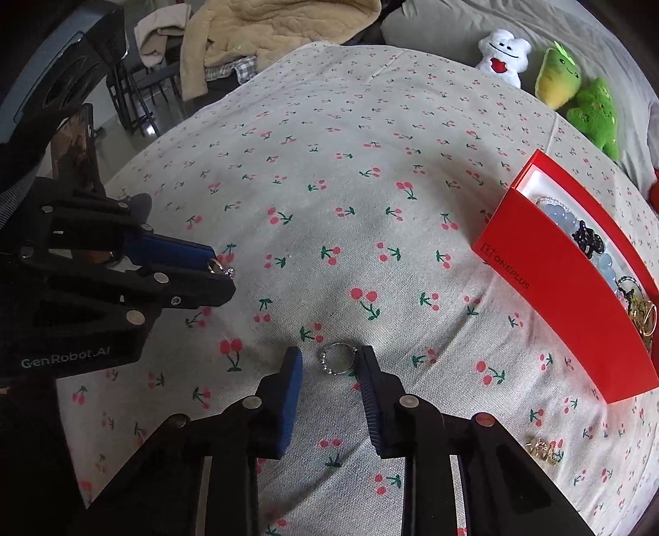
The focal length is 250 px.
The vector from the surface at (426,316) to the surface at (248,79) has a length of 75.8 centimeters.
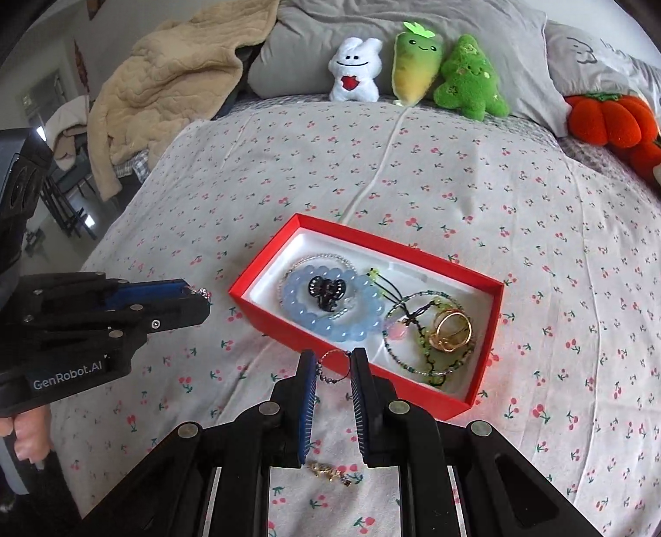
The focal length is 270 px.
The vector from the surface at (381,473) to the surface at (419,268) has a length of 15.0 centimeters.
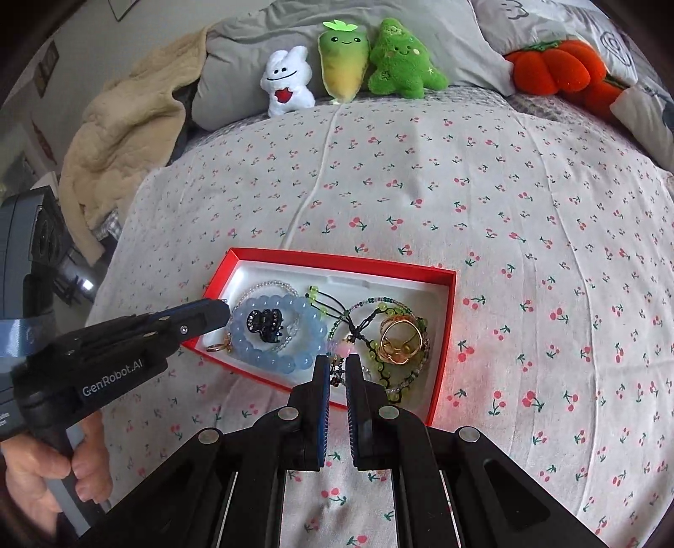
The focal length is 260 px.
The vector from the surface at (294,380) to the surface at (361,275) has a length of 8.2 centimeters.
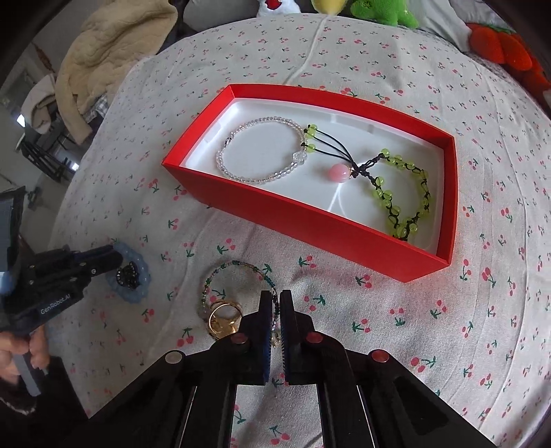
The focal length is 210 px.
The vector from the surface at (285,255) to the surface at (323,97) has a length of 11.5 centimeters.
